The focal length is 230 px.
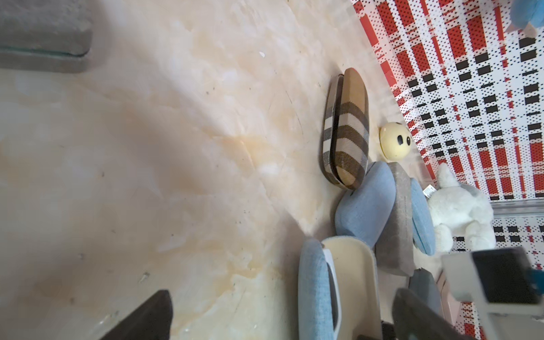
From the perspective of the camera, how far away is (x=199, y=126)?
167mm

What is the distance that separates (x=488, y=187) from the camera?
2.289 feet

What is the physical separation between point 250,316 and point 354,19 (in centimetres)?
48.9

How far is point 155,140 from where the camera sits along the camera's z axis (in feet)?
0.47

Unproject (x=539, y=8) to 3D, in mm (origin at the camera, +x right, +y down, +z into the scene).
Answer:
(389, -219, 317)

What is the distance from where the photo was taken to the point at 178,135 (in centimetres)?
15.5

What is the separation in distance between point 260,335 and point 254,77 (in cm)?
20.3

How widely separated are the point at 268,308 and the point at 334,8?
414 mm

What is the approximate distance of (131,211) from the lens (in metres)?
0.13

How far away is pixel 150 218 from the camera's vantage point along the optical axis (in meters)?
0.14

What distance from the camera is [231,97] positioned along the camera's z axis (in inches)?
7.56

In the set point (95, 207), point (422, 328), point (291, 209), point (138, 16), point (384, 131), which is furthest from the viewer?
point (384, 131)

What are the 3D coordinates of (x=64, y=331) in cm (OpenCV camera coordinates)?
(-9.2, 6.7, 10.4)

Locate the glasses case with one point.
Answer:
(315, 306)

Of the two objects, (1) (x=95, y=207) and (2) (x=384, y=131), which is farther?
(2) (x=384, y=131)

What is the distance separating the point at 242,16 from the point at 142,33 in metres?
0.10

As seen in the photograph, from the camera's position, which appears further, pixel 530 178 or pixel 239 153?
pixel 530 178

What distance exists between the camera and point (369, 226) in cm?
25.4
